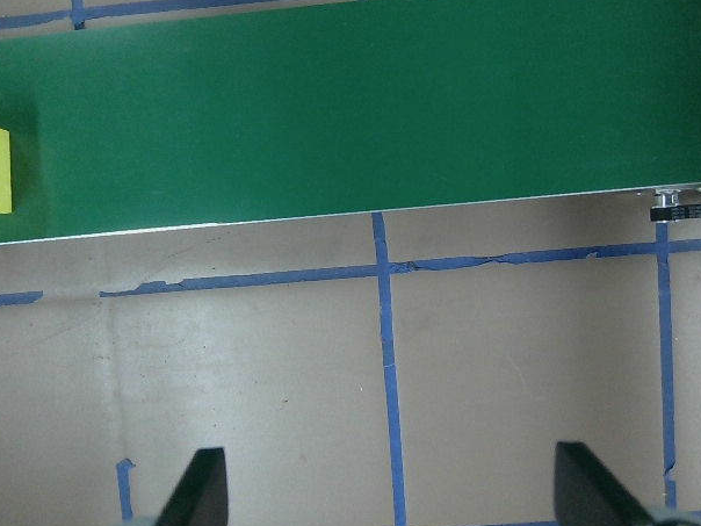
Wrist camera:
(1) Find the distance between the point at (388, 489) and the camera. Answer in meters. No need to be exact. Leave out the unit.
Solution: 0.49
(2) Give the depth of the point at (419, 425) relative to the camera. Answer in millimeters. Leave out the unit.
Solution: 485
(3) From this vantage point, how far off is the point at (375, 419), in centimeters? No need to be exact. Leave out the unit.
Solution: 49
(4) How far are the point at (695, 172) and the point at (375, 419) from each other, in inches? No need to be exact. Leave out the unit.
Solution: 13
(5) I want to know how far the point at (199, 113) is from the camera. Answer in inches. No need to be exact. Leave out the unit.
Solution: 16
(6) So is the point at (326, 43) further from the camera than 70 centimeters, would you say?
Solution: no
